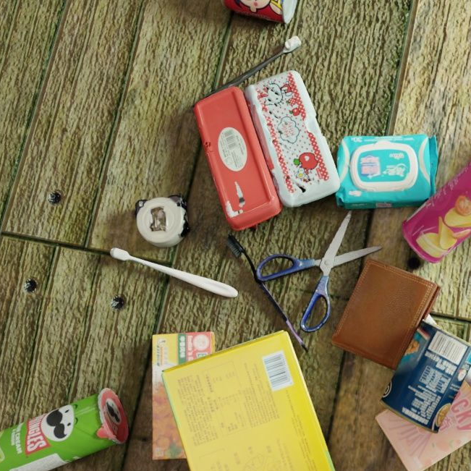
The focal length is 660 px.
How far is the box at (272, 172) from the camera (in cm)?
87.0
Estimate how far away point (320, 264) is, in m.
0.855
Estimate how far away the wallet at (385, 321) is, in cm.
82.8
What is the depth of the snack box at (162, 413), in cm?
84.1
